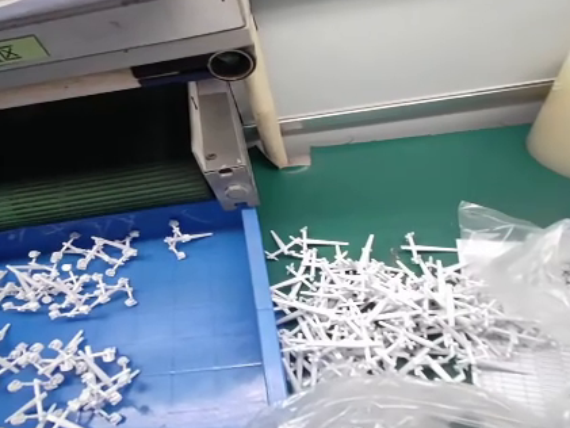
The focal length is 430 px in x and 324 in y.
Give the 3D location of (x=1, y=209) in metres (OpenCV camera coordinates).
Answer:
(-0.294, -0.006, 0.411)

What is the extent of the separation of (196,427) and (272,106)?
43.9 centimetres

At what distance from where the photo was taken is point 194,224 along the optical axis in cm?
53.1

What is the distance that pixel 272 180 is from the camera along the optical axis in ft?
1.895

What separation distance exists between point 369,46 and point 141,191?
13.52 inches

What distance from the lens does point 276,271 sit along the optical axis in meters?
0.476

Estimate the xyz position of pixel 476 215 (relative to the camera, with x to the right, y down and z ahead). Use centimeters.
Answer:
(20.3, 0.0, 48.6)

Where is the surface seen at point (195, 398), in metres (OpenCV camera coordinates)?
(-0.083, 0.221, 0.395)

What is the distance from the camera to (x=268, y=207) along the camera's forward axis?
1.785 ft

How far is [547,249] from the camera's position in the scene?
35.9 centimetres

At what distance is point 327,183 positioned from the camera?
0.576 m

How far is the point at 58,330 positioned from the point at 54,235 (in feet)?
0.548

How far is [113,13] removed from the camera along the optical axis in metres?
0.219

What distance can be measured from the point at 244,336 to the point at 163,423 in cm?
11.8

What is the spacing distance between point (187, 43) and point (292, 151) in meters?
0.377

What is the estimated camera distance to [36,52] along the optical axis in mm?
235

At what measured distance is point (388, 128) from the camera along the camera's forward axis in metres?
0.617

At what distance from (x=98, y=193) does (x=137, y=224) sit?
12.9cm
